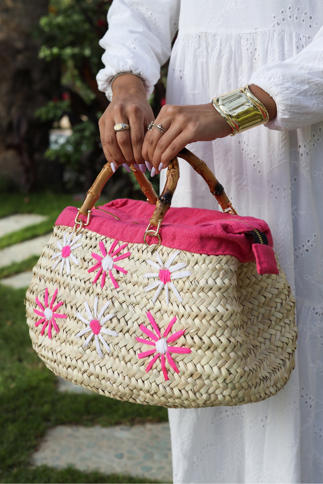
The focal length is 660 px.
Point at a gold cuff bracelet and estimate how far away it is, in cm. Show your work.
Location: (240, 110)
Edges: (213, 97), (267, 121)
Apparent size = √((267 - 213)² + (121 - 97)²) = 59 px
Physical size ≈ 7.9 cm
Distance from the camera = focal length · physical size / apparent size = 660 · 7.9 / 59 = 88.4 cm
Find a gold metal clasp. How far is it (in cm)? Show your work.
Location: (153, 234)
Edges: (150, 249), (158, 220)
Apparent size = √((158 - 150)² + (249 - 220)²) = 30 px
Physical size ≈ 4.0 cm
Distance from the camera = focal length · physical size / apparent size = 660 · 4.0 / 30 = 88.0 cm
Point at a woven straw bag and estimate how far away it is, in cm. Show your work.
Location: (164, 301)
Edges: (34, 268), (295, 334)
Apparent size = √((295 - 34)² + (334 - 268)²) = 269 px
Physical size ≈ 35.9 cm
Distance from the camera = focal length · physical size / apparent size = 660 · 35.9 / 269 = 88.1 cm
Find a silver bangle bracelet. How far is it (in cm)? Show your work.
Location: (126, 73)
Edges: (112, 79), (140, 75)
Apparent size = √((140 - 112)² + (79 - 75)²) = 28 px
Physical size ≈ 4.3 cm
Distance from the camera = focal length · physical size / apparent size = 660 · 4.3 / 28 = 101.4 cm
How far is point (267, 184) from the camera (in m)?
0.994
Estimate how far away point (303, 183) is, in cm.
98.2
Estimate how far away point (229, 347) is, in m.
0.821
